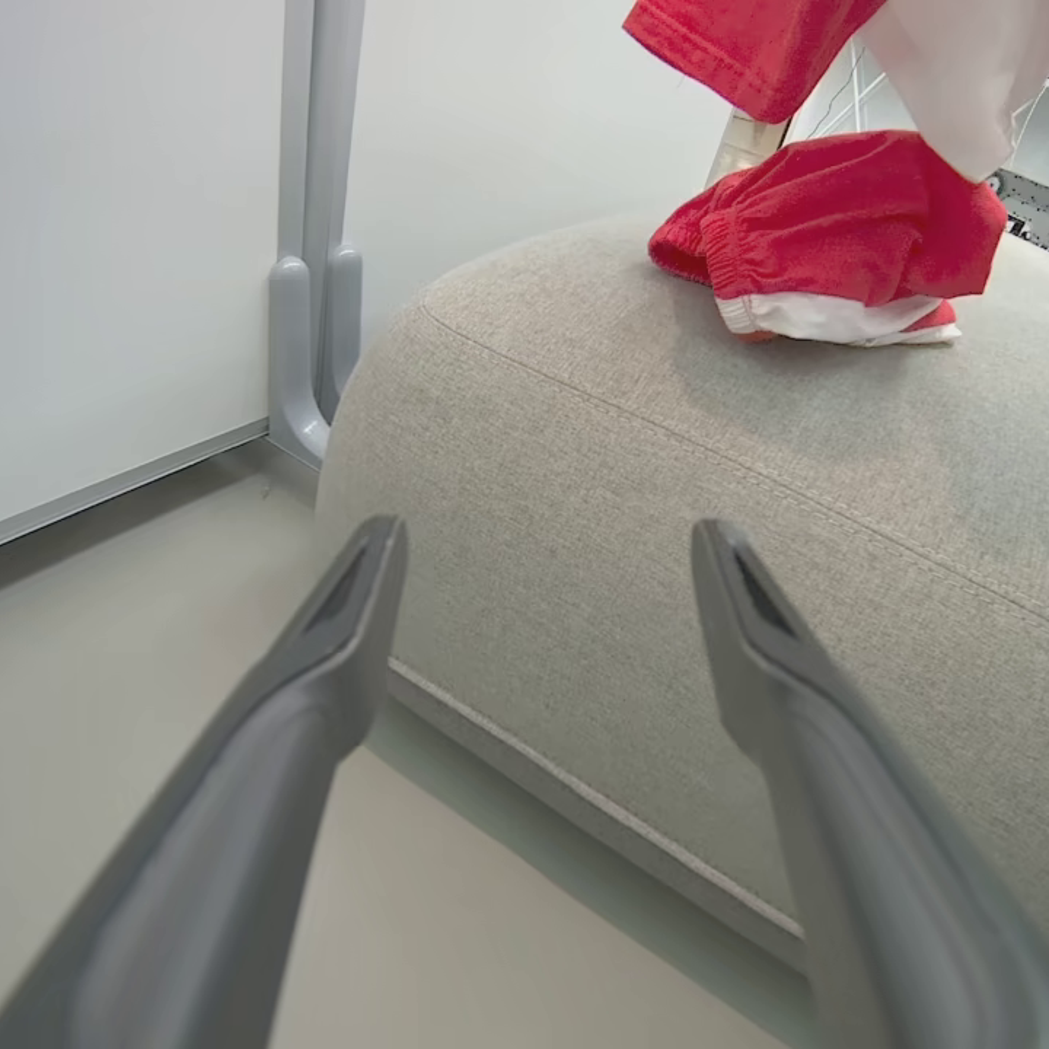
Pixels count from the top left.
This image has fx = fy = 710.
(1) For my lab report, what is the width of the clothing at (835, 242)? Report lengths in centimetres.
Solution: The clothing at (835, 242): about 9.8 centimetres.
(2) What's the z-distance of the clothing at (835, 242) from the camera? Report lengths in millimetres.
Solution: Roughly 333 millimetres from the viewpoint.
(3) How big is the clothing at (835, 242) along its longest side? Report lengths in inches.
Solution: I make the clothing at (835, 242) about 6.8 inches.
